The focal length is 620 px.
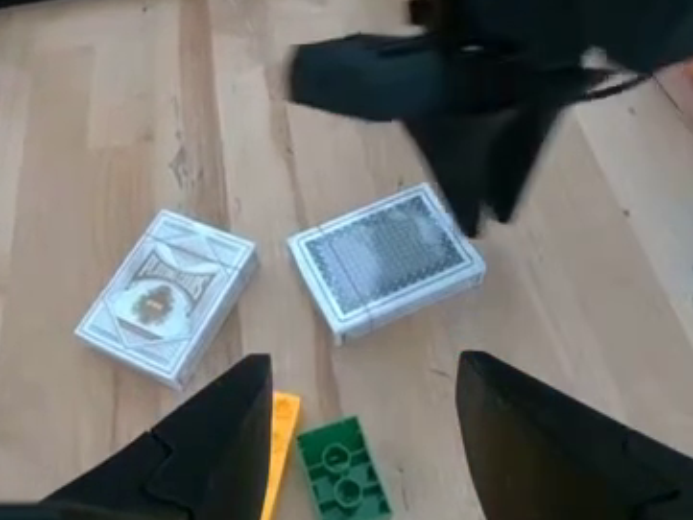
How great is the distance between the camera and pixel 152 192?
393mm

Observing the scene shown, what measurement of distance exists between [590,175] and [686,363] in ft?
0.414

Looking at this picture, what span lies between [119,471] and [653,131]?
1.396 feet

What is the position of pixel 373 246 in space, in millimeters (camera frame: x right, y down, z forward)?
(14, -7, 352)

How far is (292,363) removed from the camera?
0.331m

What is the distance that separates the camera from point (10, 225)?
38.1 cm

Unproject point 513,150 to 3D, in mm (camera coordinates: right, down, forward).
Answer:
(75, -50, 289)

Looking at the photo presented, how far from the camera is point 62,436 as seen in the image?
0.311 meters

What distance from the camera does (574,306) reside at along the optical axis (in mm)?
347

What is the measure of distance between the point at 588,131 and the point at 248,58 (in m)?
0.243

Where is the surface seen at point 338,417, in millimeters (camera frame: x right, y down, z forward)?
(-5, 80, 315)

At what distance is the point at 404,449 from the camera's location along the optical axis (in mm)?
307

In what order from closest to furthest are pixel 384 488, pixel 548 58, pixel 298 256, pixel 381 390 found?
1. pixel 548 58
2. pixel 384 488
3. pixel 381 390
4. pixel 298 256

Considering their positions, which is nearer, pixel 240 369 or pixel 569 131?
pixel 240 369

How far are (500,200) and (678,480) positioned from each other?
0.822ft

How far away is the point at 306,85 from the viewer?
222 millimetres

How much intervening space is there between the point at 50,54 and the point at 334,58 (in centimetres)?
35.3

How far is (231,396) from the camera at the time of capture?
83 mm

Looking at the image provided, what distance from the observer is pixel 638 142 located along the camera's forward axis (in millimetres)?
407

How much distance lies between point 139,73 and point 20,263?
0.171 meters

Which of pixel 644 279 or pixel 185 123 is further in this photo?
pixel 185 123

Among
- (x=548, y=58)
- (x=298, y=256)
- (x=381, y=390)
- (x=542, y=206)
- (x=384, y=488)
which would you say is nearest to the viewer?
(x=548, y=58)
